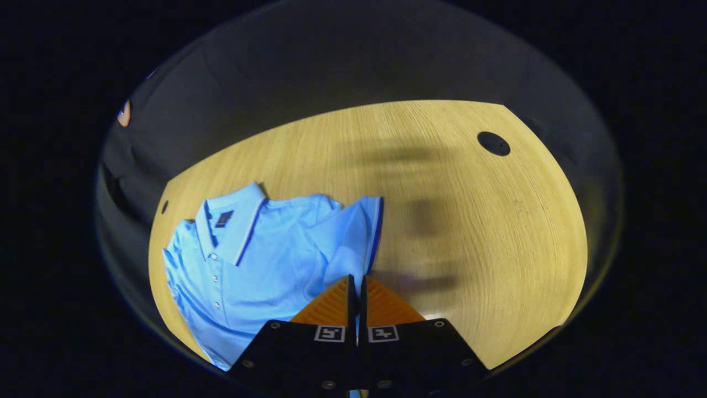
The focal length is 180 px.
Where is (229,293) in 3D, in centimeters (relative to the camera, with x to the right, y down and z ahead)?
(-15.5, 12.6, 15.0)

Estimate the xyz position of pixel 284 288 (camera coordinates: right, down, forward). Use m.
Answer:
(-0.070, 0.096, 0.148)

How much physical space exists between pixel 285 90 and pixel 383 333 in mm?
331

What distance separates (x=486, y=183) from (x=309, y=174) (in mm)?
213

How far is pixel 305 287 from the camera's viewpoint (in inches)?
5.68

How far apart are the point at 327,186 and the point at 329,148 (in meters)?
0.069

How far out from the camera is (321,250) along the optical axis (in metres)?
0.159

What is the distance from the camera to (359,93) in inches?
9.29

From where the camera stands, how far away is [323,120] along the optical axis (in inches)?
10.62

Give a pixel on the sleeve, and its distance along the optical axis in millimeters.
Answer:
(359, 237), 152 millimeters

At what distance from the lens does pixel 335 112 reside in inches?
10.79

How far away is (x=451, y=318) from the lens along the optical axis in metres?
0.105

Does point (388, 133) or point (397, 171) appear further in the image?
point (388, 133)

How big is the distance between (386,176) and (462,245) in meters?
0.112

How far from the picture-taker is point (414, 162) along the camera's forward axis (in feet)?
0.628

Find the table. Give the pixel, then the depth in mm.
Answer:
(469,220), 146 mm

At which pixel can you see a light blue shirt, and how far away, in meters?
(249, 277), 0.159 meters

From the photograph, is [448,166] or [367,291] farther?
[448,166]

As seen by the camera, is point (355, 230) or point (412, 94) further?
point (412, 94)

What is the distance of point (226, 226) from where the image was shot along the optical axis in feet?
0.641
